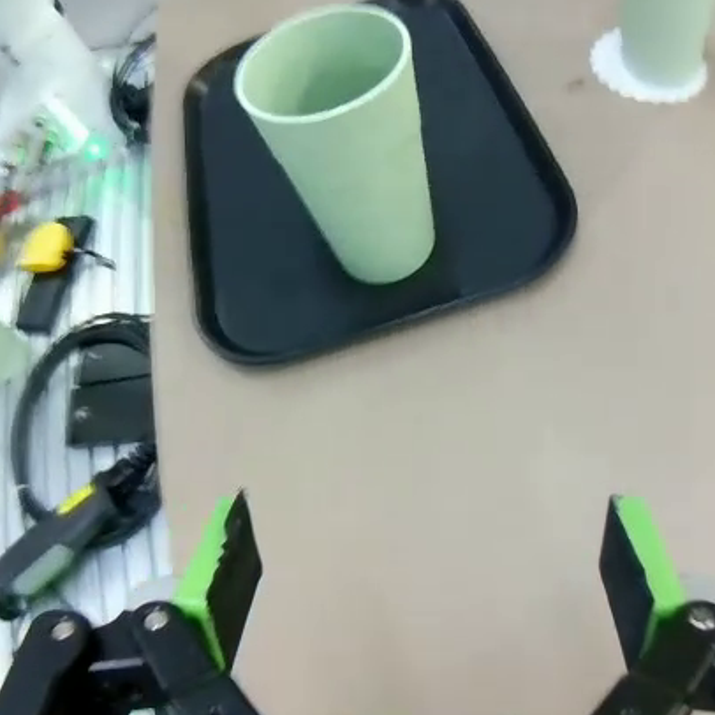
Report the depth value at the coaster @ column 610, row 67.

18.5 in

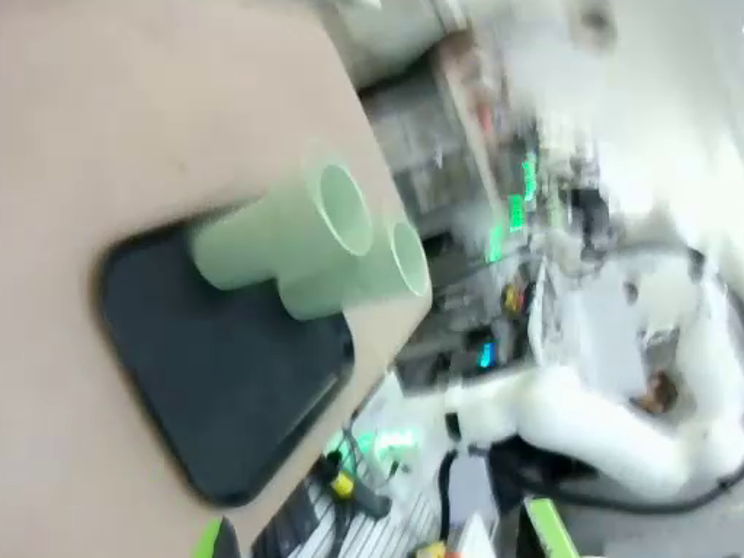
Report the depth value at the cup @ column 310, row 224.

16.9 in

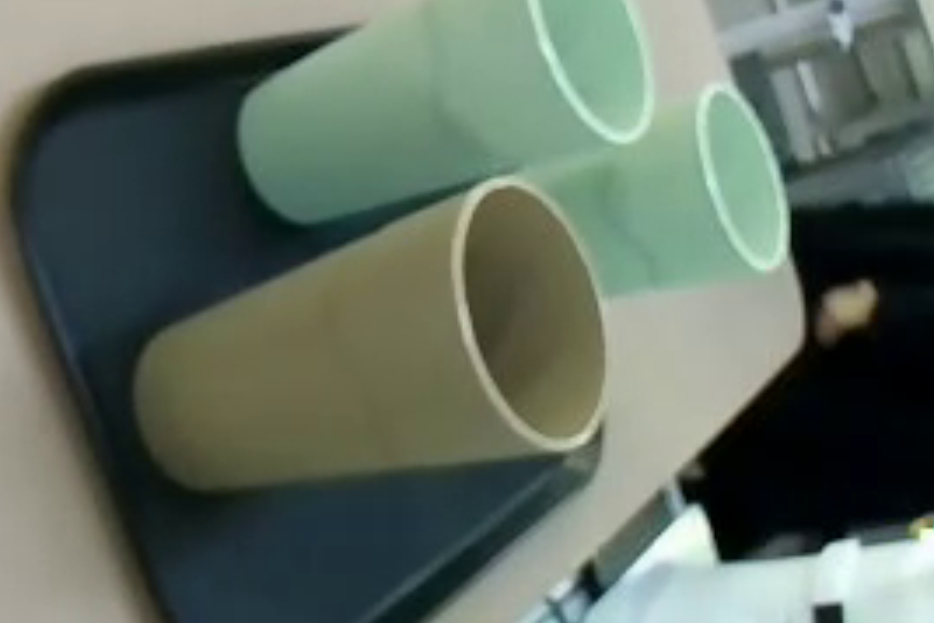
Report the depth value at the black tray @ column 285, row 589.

19.9 in

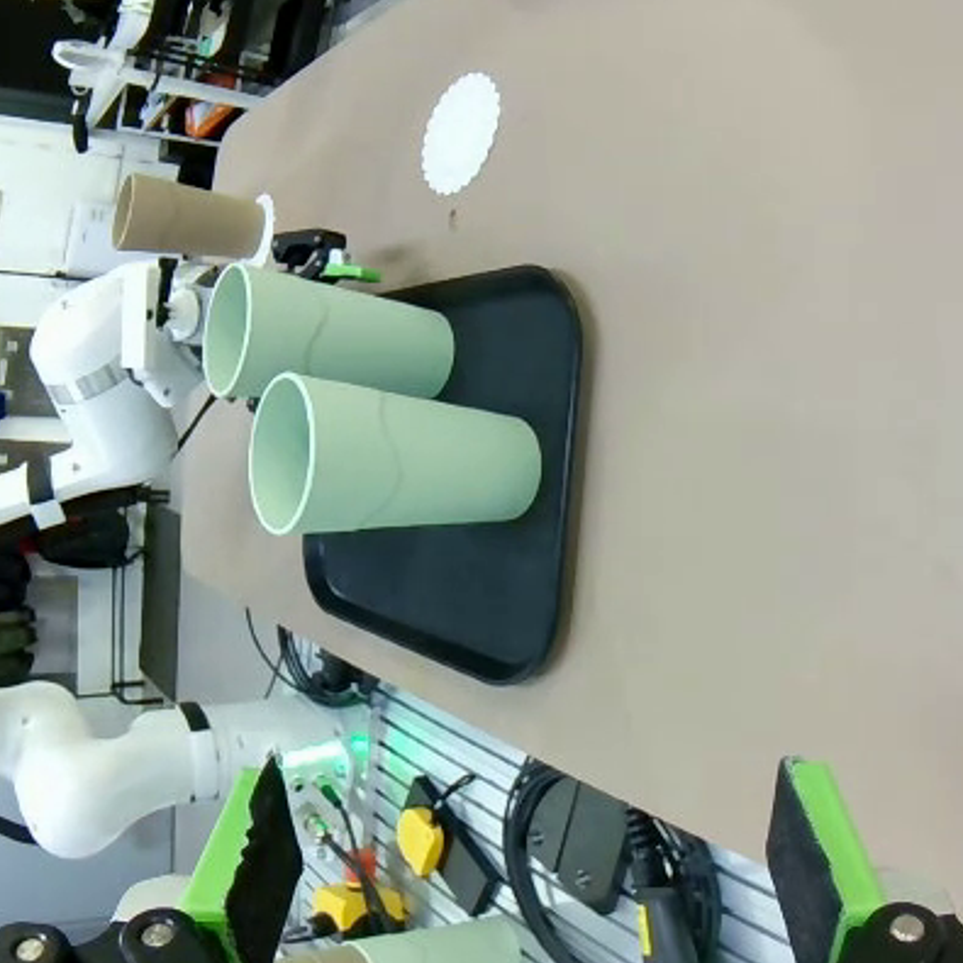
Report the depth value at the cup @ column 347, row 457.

17.4 in

